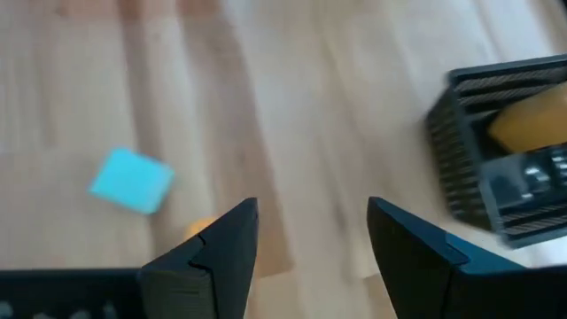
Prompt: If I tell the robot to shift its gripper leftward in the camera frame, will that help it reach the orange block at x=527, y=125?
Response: no

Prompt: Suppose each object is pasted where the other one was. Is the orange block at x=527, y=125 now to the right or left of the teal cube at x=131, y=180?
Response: left

